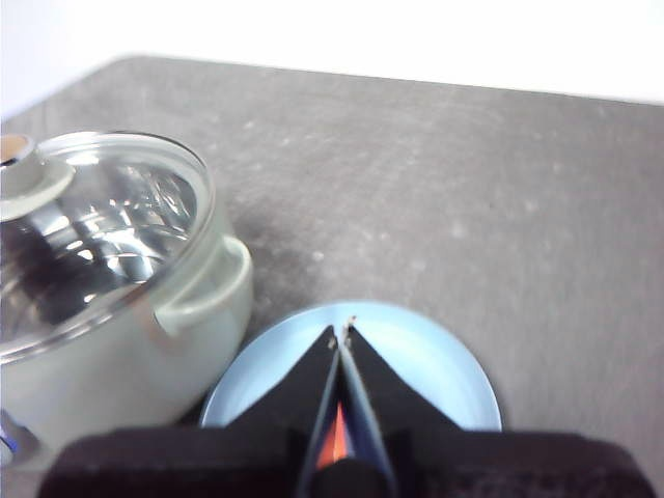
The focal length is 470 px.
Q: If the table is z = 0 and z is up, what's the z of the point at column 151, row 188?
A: roughly 3.8 in
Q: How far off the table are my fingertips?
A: roughly 8.5 in
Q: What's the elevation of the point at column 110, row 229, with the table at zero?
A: roughly 2.4 in
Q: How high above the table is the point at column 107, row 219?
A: roughly 2.8 in
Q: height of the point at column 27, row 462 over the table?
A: roughly 2.2 in
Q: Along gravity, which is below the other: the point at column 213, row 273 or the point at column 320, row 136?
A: the point at column 320, row 136
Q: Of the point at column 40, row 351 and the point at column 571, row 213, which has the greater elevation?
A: the point at column 40, row 351
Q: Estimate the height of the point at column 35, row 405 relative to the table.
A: roughly 4.0 in
